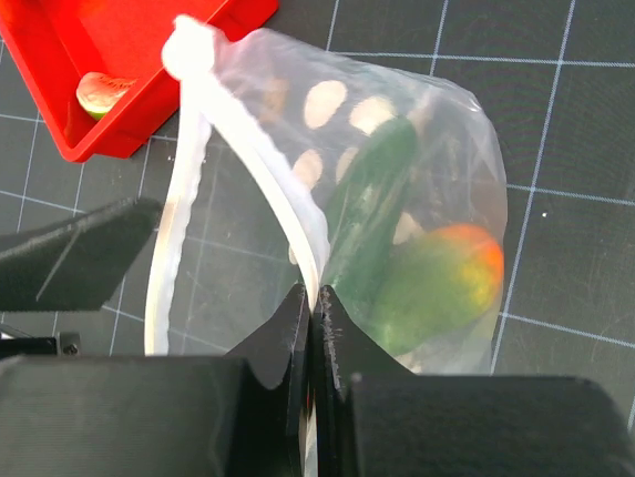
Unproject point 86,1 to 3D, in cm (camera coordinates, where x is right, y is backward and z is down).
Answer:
(-29.9, -55.9, -30.7)

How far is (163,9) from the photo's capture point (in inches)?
20.14

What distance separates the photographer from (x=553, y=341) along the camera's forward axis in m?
0.352

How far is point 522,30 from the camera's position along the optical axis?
369 mm

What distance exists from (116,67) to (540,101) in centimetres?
48.1

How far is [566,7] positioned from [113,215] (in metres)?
0.391

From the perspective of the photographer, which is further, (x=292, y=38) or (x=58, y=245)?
(x=292, y=38)

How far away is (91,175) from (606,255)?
568 millimetres

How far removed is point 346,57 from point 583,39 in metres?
0.203

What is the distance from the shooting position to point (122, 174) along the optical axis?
1.748 ft

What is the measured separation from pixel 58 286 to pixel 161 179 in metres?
0.356

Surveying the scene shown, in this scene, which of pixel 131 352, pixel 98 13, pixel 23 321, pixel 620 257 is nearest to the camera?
pixel 620 257

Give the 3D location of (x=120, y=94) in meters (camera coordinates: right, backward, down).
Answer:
(-0.225, -0.492, -0.163)

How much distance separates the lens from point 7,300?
16.8 centimetres

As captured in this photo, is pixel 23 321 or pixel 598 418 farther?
pixel 23 321

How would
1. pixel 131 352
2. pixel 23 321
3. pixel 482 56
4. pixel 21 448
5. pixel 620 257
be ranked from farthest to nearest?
pixel 23 321, pixel 131 352, pixel 482 56, pixel 620 257, pixel 21 448

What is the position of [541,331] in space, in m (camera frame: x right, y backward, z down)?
(0.185, -0.356, 0.077)

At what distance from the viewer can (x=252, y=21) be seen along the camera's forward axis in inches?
17.48

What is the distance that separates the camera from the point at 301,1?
1.473ft

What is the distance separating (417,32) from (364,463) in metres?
0.436

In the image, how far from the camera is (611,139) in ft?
1.121

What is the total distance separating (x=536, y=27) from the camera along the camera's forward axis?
0.365 meters
